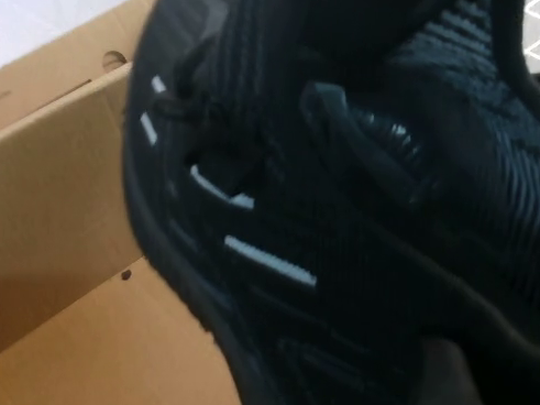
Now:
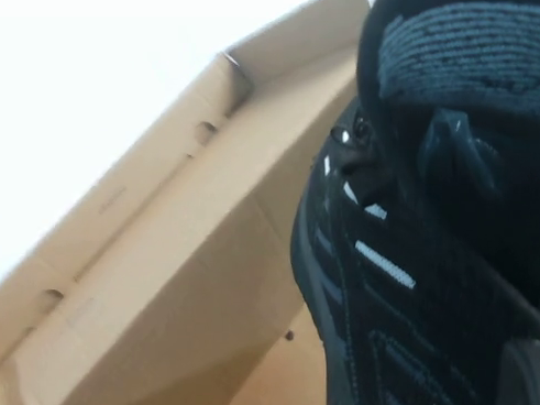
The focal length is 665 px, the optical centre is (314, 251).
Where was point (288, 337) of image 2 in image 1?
[124, 276]
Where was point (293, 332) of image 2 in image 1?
[131, 273]
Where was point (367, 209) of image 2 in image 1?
moved
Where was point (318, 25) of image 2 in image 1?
out of view
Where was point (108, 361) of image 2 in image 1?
out of view
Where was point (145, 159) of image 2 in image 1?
[41, 69]
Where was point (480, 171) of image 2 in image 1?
moved
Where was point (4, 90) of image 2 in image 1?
out of view
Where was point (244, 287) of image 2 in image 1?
[78, 199]
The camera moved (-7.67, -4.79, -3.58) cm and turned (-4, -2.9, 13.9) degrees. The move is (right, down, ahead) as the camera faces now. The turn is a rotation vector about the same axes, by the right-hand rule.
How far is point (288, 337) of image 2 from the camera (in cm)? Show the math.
In image 1: (124, 276)
Lens distortion: small
With the camera's turn undone = (124, 276) rotated by (4, 2.9, -13.9) degrees = (166, 270)
Disparity in x = 166 - 288 = -122 px
Pixels from centre = 166 - 314 = -148 px
Depth = (focal length * move right - pixels from centre * move ahead) / disparity = (665 * (-7.67) - (-148) * (-3.58)) / (-122) = (-5100.55 - 529.84) / (-122) = -5630.39 / (-122) = 46.2 cm
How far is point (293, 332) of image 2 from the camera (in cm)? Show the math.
In image 1: (131, 273)
Lens distortion: small
With the camera's turn undone = (131, 273) rotated by (4, 2.9, -13.9) degrees = (172, 266)
Disparity in x = 172 - 293 = -121 px
Pixels from centre = 172 - 314 = -142 px
Depth = (focal length * move right - pixels from centre * move ahead) / disparity = (665 * (-7.67) - (-142) * (-3.58)) / (-121) = (-5100.55 - 508.36) / (-121) = -5608.91 / (-121) = 46.4 cm
